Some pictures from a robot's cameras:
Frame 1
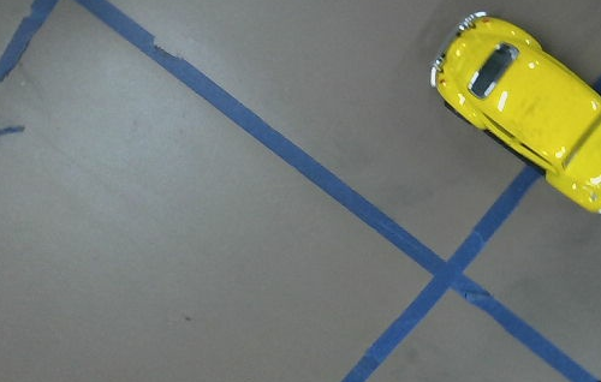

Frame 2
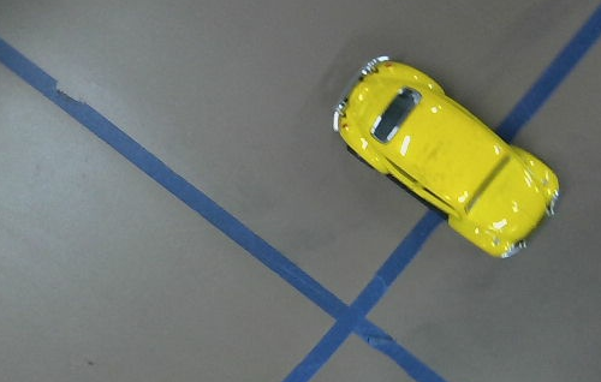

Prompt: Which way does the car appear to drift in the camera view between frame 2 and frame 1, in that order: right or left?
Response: right

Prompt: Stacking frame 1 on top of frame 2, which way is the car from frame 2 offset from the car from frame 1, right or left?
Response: left

